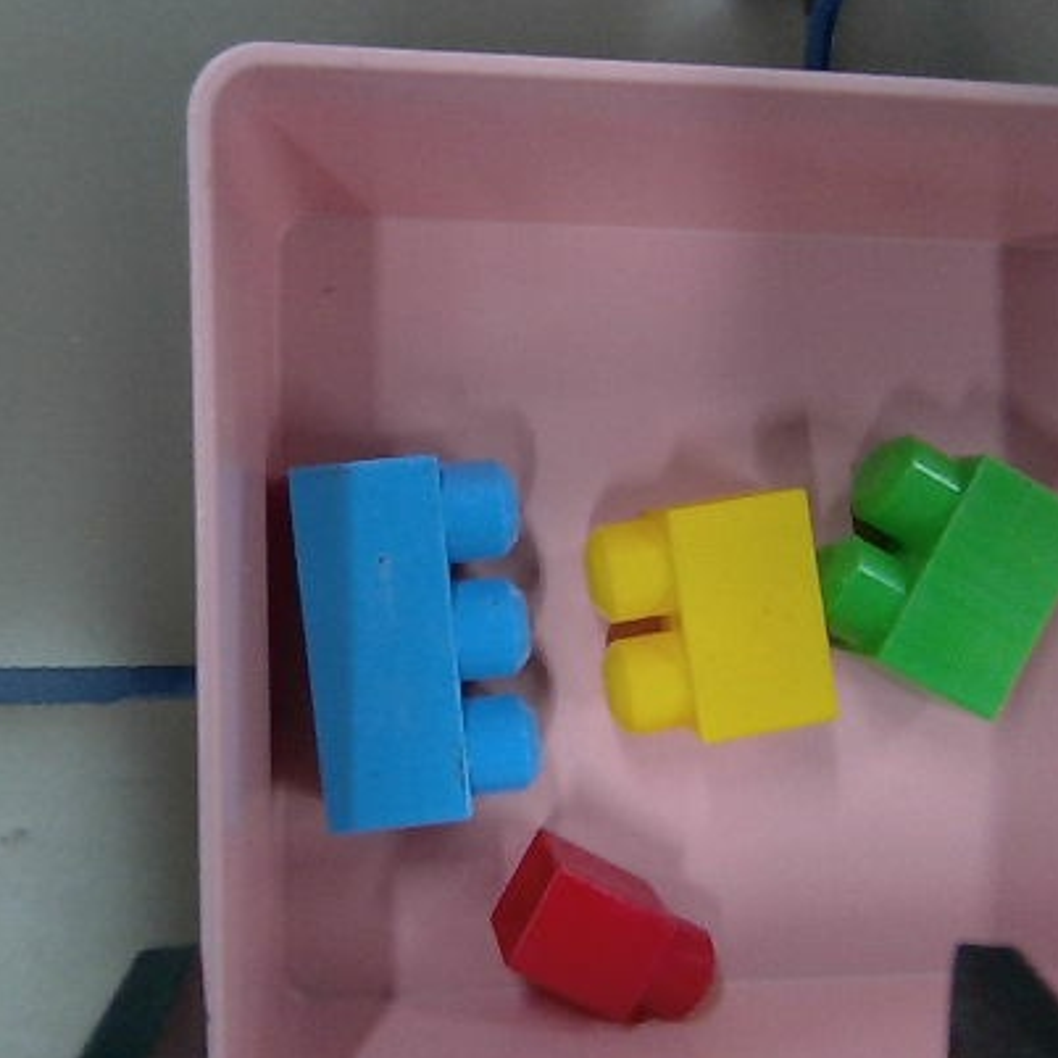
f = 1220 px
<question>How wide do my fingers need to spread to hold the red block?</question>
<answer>3.8 cm.</answer>
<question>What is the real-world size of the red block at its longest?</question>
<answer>6.2 cm.</answer>
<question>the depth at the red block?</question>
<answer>32.3 cm.</answer>
